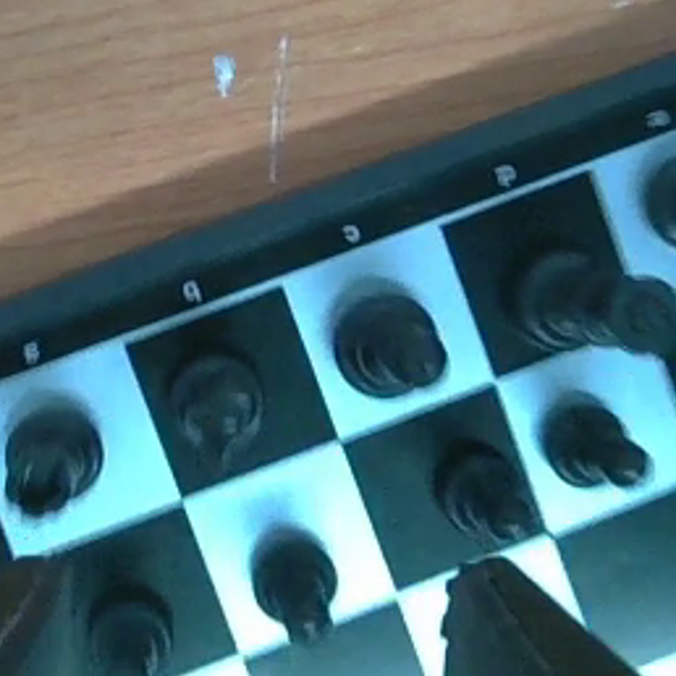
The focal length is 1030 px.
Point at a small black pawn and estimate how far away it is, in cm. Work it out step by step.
Location: (585, 444)
Edge pixels: (562, 475), (622, 424)
Apparent size = √((622 − 562)² + (475 − 424)²) = 79 px
True size ≈ 1.4 cm
Distance = focal length × true size ÷ apparent size = 1030 × 1.4 ÷ 79 = 18.3 cm
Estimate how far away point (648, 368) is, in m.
0.196
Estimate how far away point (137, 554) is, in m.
0.191
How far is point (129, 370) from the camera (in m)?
0.191
